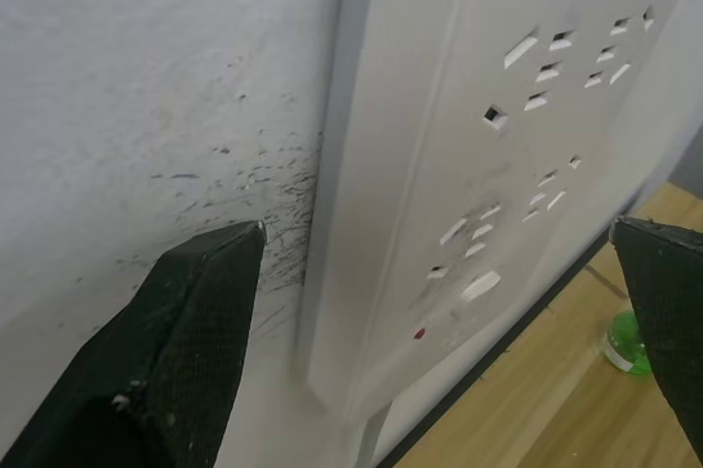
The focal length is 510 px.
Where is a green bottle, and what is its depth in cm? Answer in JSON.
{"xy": [623, 347], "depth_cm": 39.3}
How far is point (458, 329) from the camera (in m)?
0.186
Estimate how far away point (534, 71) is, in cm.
10.2
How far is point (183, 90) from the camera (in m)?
0.080
